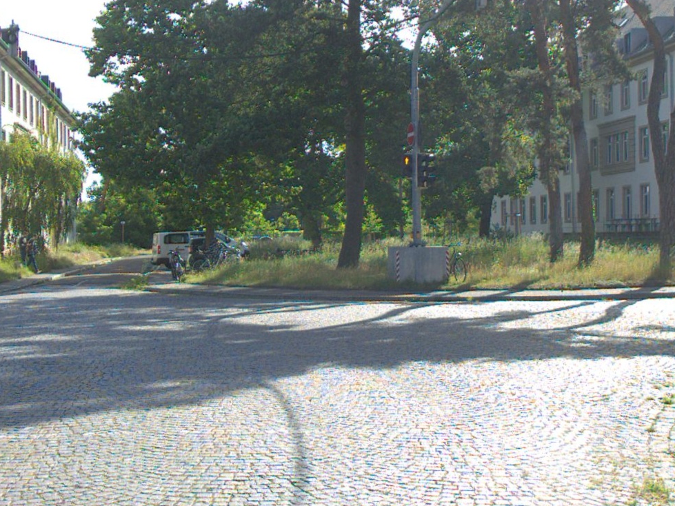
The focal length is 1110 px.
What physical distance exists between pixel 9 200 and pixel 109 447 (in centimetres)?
5280

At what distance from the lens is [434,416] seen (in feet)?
30.8

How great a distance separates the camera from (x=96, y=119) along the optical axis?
48290mm

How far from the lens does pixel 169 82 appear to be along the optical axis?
4656 cm

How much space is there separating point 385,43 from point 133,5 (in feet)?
58.3

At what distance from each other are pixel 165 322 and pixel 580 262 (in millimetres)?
18807

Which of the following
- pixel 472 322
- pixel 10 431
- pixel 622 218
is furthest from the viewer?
pixel 622 218

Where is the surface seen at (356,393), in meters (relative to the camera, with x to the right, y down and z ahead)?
(0.17, 1.28, 10.67)

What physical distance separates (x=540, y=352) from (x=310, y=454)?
7.19 m

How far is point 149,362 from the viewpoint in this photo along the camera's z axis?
43.6 ft

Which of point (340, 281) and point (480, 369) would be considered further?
point (340, 281)

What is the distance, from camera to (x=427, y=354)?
46.5 ft

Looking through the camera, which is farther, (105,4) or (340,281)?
(105,4)

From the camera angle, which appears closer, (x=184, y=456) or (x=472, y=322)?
(x=184, y=456)

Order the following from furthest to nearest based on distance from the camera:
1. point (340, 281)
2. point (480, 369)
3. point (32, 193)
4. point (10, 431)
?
point (32, 193)
point (340, 281)
point (480, 369)
point (10, 431)

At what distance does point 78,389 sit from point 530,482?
5461 millimetres

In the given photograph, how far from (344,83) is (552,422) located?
26.2 meters

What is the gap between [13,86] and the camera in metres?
68.4

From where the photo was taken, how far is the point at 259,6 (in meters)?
34.7

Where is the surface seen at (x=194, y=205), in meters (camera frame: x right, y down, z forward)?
(-6.34, -2.00, 48.94)

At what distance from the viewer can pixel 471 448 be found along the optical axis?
8.12m

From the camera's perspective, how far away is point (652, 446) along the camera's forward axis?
844 centimetres

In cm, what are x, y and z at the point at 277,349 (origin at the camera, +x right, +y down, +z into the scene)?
(-81, 123, 1498)
